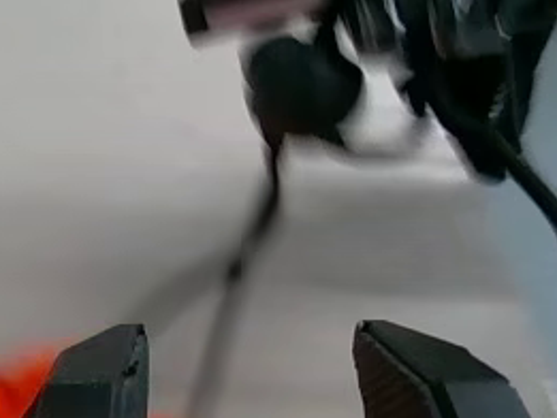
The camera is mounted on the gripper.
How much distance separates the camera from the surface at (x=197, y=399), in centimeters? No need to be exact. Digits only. 28
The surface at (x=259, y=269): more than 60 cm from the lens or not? no
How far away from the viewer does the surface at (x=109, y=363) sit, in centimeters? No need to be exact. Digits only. 8
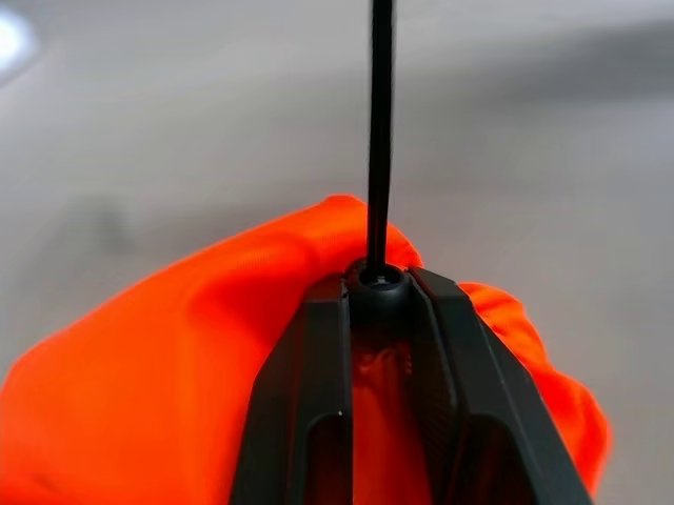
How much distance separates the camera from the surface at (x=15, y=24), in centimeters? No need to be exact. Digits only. 37
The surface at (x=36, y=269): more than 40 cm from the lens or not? no
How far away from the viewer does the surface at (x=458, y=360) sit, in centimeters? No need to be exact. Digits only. 6
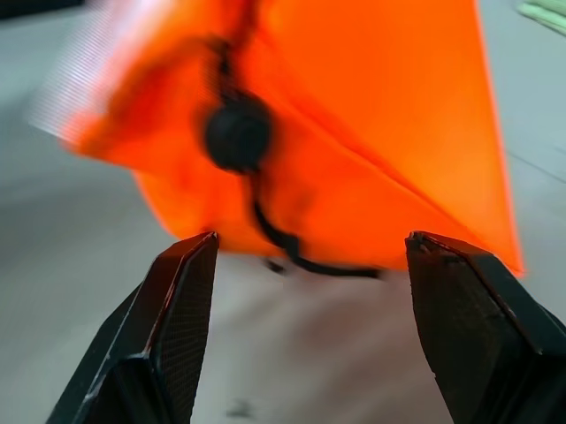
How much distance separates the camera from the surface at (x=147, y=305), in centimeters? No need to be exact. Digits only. 7
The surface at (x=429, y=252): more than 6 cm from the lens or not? yes
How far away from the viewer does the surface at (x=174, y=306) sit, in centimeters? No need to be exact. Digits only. 7
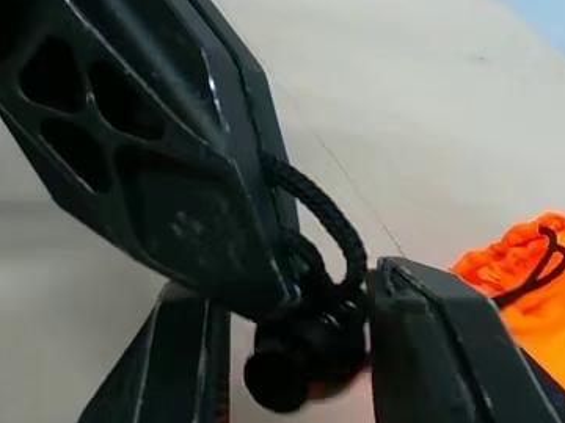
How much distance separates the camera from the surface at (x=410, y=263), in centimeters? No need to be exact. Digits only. 9
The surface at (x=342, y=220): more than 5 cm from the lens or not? yes
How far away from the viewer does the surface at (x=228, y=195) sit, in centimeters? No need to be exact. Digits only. 7
